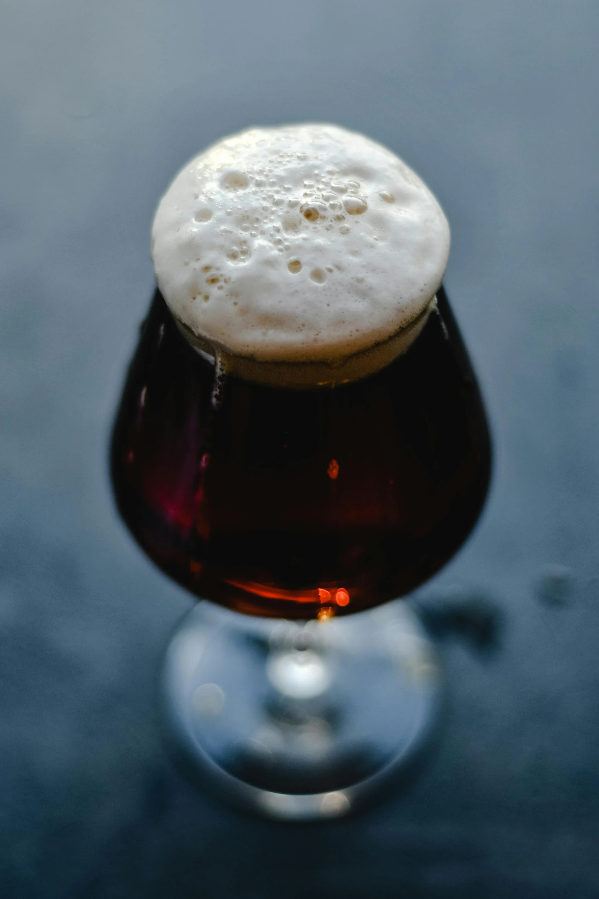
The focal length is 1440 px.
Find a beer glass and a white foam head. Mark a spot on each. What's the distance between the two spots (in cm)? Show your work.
Beer glass: at (302, 557), depth ≈ 32.5 cm
White foam head: at (300, 254), depth ≈ 30.9 cm
Gap across the image ≈ 6.6 cm
Depth gap = 32.5 - 30.9 = 1.6 cm
Distance = √(gap across the image² + depth gap²) = √(6.6² + 1.6²) = 6.8 cm
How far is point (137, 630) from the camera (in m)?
0.47
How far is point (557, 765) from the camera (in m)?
0.44
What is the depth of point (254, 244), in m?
0.31
